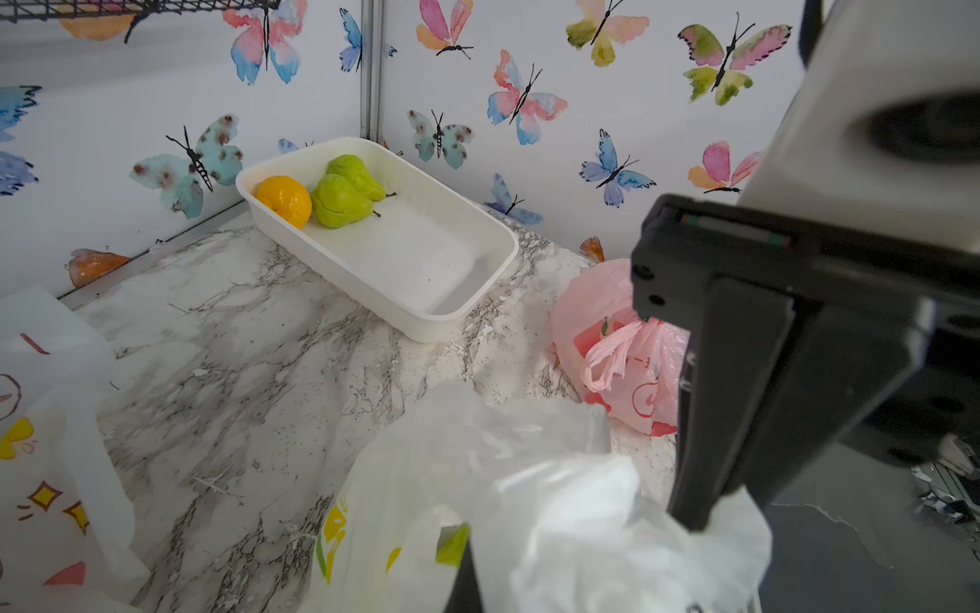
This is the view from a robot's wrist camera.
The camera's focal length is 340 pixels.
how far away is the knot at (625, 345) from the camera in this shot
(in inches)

16.4

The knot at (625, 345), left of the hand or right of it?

right

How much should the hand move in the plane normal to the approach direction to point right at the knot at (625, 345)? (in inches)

right: 6.2, down: 5.2

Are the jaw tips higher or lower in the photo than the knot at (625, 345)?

lower

